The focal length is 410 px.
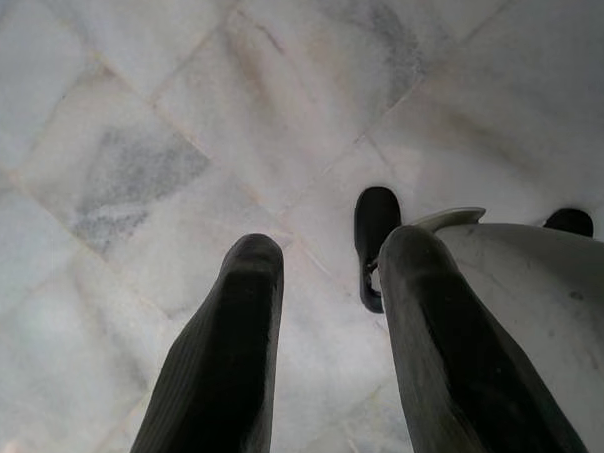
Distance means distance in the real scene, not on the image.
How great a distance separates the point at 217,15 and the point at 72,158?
326 mm

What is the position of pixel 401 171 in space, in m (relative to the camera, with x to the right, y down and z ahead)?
(0.150, -0.083, 0.614)

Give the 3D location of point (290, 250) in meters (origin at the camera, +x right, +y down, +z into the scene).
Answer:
(-0.018, 0.038, 0.645)

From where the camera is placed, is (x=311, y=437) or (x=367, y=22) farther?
(x=311, y=437)

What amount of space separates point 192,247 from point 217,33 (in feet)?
1.10

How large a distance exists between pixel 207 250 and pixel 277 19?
0.38m

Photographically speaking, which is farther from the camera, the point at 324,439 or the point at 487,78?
the point at 324,439

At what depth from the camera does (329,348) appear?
65.8 centimetres

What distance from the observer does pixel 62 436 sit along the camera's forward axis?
28.59 inches

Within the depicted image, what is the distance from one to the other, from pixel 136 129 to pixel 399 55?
0.42 m

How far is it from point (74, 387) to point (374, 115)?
2.244 feet

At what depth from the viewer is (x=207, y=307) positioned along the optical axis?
7.1 centimetres

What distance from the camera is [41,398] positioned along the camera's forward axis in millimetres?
721

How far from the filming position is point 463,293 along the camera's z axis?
0.235 ft

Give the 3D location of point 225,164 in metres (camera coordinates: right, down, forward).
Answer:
(-0.120, -0.097, 0.638)

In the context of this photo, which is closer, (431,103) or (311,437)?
(431,103)

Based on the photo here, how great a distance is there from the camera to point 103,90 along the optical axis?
641 millimetres

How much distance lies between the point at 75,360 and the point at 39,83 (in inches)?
18.35

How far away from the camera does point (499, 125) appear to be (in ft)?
1.96

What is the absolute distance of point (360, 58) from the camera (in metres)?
0.61

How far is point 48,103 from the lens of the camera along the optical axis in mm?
652
